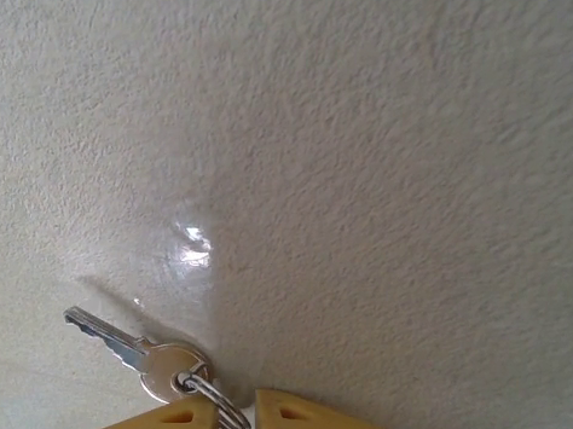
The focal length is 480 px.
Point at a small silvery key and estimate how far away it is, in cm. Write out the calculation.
Position in the image: (174, 370)
Opposite edges: (64, 317), (228, 400)
Apparent span = sqrt((228 - 64)^2 + (400 - 317)^2) = 184 px
Real span ≈ 3.6 cm
Distance = focal length * real span / apparent span = 480 * 3.6 / 184 = 9.4 cm
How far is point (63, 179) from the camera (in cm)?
7.6
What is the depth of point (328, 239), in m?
0.065
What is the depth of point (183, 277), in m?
0.080
